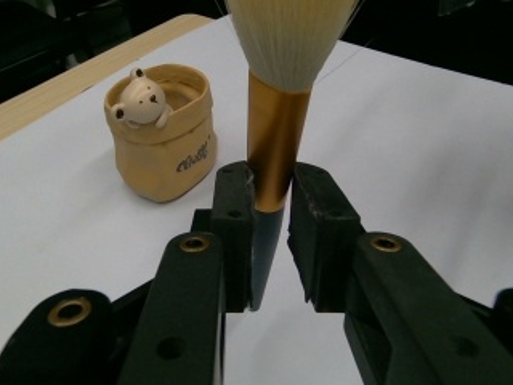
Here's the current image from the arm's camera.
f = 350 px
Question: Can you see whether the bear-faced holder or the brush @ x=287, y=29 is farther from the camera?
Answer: Farther: the bear-faced holder

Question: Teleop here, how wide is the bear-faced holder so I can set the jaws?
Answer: My estimate is 7.2 centimetres.

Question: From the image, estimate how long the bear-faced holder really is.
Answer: It's about 10.2 centimetres long.

